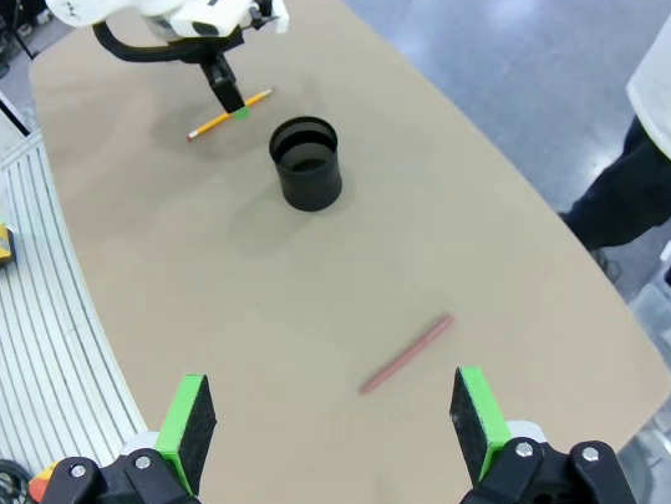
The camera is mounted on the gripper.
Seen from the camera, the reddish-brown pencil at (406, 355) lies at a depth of 0.512 meters.
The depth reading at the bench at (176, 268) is 0.579 meters.
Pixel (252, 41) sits 0.730 meters from the camera.
